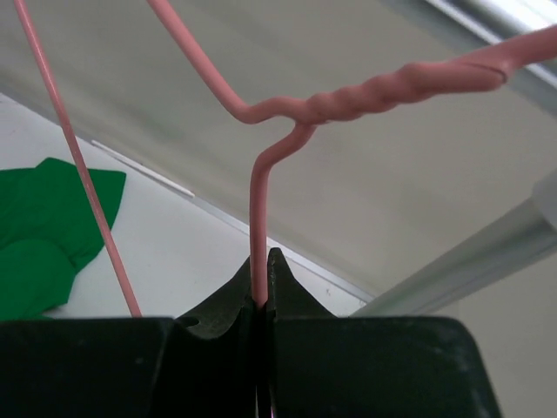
<question>how far away is the white table @ (174, 253) from the green t-shirt @ (43, 235)
Answer in inches.</question>
<answer>around 8.2 in</answer>
<question>Checking: how far is the white table @ (174, 253) from my camera right now? Answer in inches.</question>
<answer>around 25.1 in</answer>
<question>In this picture, how far from the camera is the green t-shirt @ (43, 235)? Answer in inches.</question>
<answer>around 21.4 in</answer>
